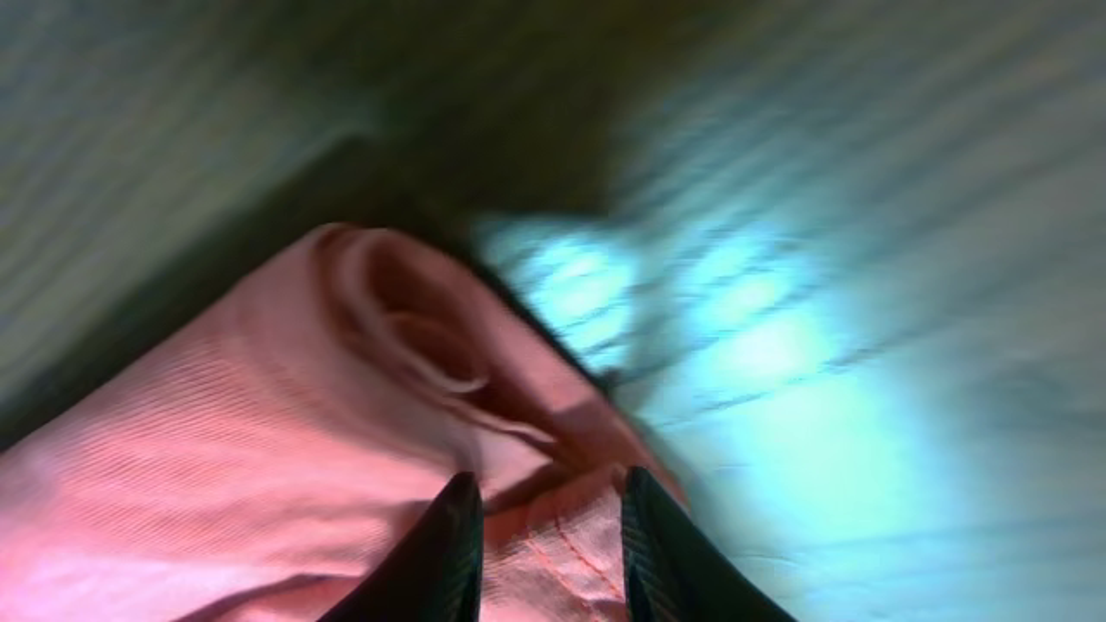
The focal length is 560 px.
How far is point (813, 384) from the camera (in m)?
0.10
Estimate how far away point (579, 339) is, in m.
0.10
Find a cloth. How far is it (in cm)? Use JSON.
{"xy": [227, 501], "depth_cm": 11.6}
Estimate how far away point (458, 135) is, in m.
0.08
